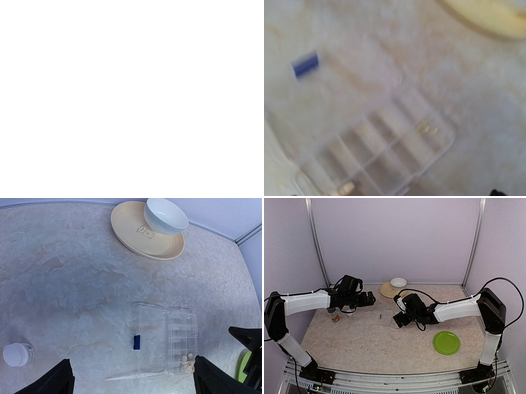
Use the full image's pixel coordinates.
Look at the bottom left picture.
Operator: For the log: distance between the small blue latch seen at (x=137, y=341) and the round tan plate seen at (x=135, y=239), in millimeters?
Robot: Approx. 228 mm.
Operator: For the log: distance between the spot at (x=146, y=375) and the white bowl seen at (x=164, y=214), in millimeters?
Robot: Approx. 389 mm.
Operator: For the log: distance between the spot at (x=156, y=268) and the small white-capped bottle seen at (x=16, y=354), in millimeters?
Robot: Approx. 307 mm.
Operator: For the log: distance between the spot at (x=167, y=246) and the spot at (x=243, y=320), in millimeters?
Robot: Approx. 365 mm.
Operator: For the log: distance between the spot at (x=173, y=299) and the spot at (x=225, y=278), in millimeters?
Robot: Approx. 262 mm.
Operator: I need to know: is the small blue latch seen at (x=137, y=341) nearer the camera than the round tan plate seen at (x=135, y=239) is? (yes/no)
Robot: Yes.
